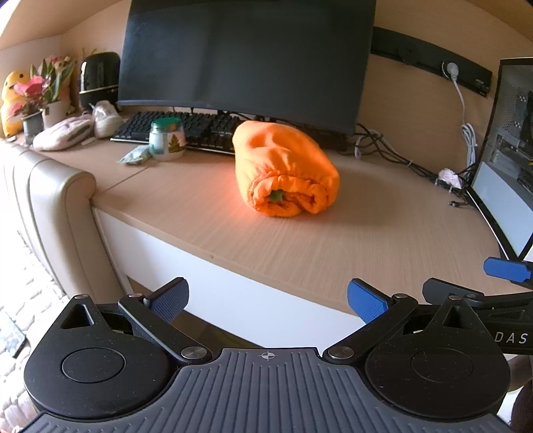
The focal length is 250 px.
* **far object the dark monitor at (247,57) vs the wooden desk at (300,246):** the dark monitor
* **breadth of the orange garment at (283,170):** 152 millimeters
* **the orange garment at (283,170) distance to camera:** 332 millimeters
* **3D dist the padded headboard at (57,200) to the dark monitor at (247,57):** 476 millimeters
